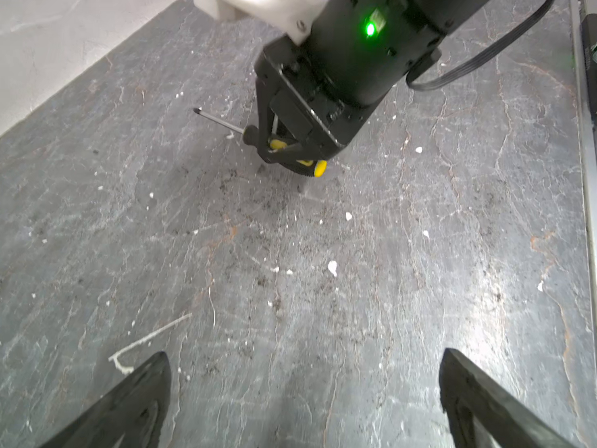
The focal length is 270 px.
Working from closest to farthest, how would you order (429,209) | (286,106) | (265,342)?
(286,106), (265,342), (429,209)

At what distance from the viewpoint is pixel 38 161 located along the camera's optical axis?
1.216 feet

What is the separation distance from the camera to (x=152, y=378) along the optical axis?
0.288ft

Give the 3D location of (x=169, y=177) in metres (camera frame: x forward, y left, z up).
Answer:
(0.323, 0.152, 0.052)

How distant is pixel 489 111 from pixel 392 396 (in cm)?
31.3

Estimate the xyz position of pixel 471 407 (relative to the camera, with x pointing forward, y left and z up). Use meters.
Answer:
(0.078, -0.050, -0.050)

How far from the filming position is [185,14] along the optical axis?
549mm

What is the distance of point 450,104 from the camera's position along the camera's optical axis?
0.325 meters

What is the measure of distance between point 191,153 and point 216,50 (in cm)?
22.9

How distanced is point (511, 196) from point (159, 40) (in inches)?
23.82

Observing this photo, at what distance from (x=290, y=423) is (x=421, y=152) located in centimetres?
26.9

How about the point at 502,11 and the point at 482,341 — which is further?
the point at 502,11

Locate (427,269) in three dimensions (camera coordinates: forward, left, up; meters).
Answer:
(0.230, -0.111, -0.037)

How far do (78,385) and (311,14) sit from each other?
0.297 meters

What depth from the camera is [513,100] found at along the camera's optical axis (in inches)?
12.45

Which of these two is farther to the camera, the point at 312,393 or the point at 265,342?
the point at 265,342

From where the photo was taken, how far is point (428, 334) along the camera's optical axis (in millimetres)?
207

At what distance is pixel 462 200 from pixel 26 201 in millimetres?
493

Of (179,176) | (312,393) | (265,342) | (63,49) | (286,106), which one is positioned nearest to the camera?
(286,106)

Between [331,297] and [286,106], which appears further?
[331,297]

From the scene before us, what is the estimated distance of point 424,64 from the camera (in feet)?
0.466

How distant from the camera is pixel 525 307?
0.207m

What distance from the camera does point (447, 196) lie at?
263mm
